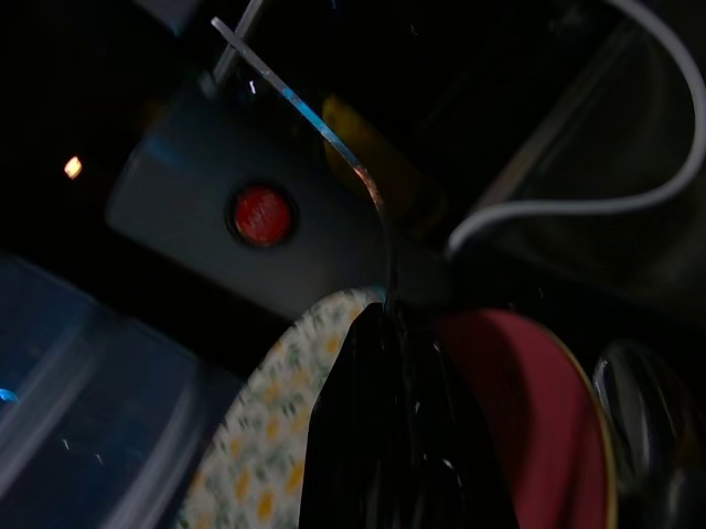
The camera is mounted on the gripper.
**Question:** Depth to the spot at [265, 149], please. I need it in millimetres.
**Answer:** 292 millimetres

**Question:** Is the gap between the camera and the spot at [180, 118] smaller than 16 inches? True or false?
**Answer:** True

